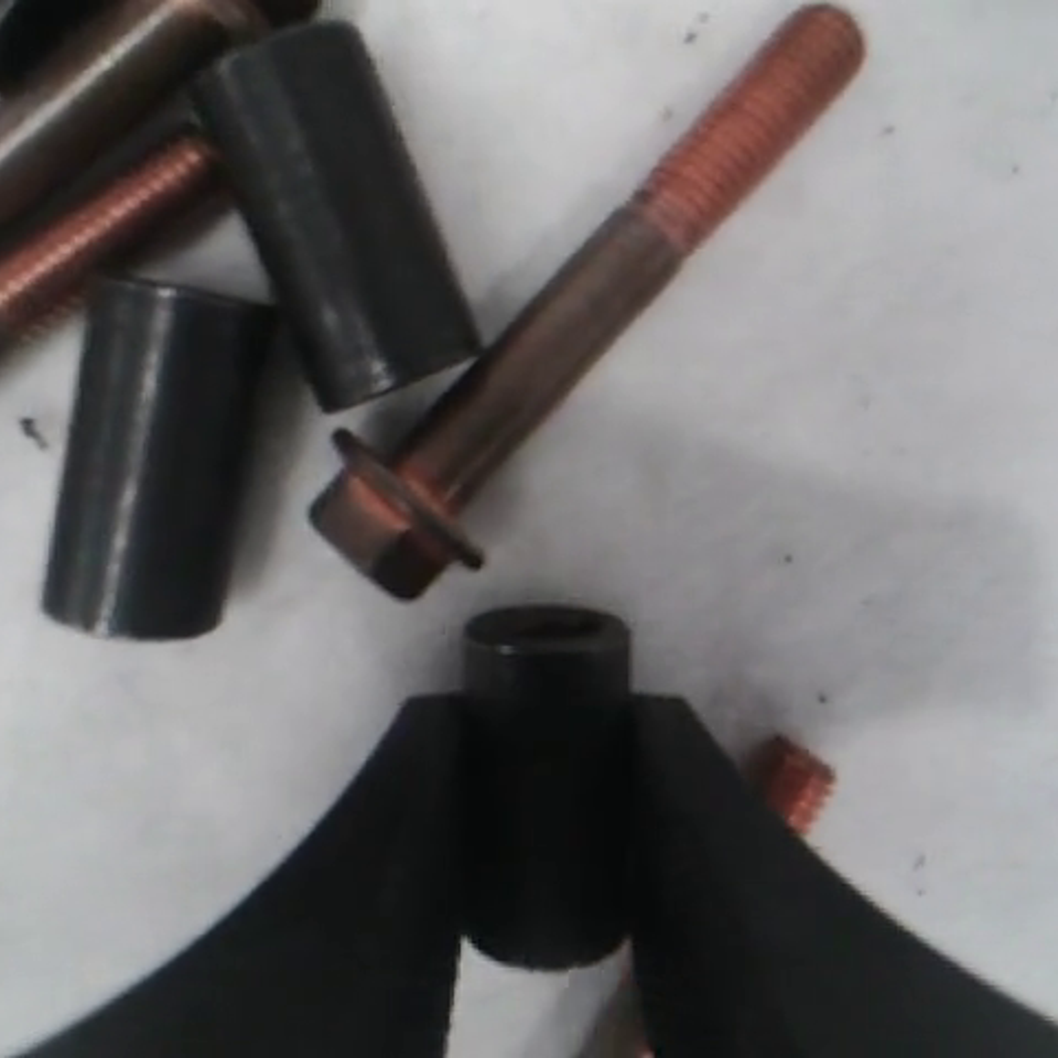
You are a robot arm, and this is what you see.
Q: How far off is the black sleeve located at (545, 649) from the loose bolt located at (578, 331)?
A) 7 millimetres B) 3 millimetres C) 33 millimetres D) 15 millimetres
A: C
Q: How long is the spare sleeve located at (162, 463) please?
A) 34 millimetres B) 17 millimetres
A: A
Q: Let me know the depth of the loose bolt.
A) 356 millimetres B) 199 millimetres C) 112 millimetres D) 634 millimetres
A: C
